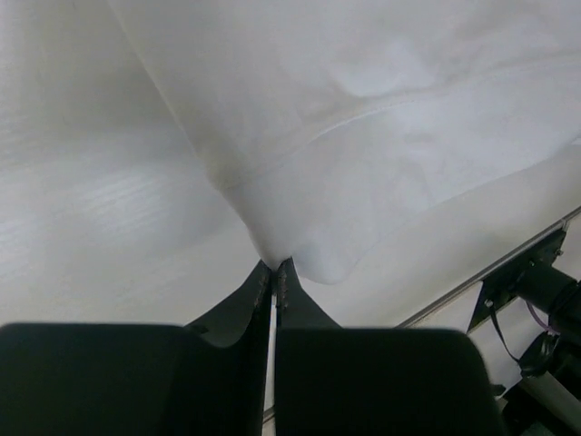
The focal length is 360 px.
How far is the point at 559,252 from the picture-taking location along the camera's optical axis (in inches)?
22.02

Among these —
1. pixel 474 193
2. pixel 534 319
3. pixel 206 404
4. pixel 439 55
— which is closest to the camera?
pixel 206 404

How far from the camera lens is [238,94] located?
18.8 centimetres

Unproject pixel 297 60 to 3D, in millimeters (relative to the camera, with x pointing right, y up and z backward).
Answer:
(4, 89, -196)

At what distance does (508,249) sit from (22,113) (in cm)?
54.0

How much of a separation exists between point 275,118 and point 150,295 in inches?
5.27

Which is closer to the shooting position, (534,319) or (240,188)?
(240,188)

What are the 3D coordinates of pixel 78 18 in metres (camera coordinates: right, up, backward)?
(-0.086, 0.083, -0.144)

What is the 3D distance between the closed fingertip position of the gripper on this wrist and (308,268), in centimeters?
4.1

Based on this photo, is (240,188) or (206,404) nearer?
(206,404)

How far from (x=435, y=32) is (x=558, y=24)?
150mm

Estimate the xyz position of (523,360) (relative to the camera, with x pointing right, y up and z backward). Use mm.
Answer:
(545, -325, -825)

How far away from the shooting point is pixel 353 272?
32.4 cm

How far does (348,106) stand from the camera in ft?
0.752

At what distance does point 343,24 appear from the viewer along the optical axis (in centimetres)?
20.0

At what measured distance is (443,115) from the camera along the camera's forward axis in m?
0.277

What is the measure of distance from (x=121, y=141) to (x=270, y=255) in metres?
0.096

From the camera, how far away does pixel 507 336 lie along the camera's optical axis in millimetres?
676

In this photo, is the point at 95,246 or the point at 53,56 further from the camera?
the point at 95,246

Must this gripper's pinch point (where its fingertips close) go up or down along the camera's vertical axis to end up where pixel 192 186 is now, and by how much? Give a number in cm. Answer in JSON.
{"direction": "up", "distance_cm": 3.6}

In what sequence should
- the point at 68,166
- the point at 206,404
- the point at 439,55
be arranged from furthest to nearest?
the point at 439,55 → the point at 68,166 → the point at 206,404

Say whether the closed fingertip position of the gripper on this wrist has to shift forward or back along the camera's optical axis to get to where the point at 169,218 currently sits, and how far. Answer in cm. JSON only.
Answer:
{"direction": "forward", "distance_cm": 5.7}

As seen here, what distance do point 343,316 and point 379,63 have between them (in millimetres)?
230

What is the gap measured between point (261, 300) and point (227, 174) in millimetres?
123

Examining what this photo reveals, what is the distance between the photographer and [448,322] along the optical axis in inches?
18.68

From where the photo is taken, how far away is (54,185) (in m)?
0.167

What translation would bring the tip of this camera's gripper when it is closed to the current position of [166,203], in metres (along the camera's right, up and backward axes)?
(-0.064, 0.027, -0.051)
